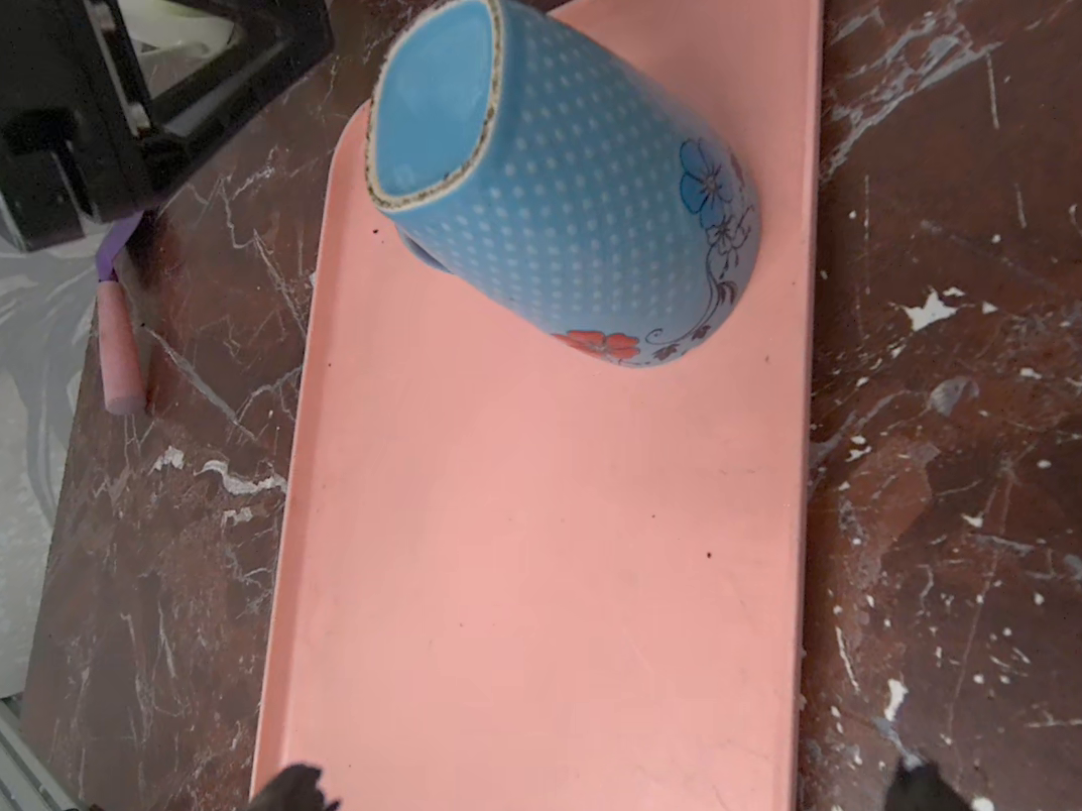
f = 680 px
Query: Against the mug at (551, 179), is the pink tray at (536, 615) farther from or nearer to the camera? Reply farther or closer.
Result: farther
Query: In the wrist camera image, which vertical direction is the mug from the pink tray at (536, 615)? Reply with down or up.
Result: up
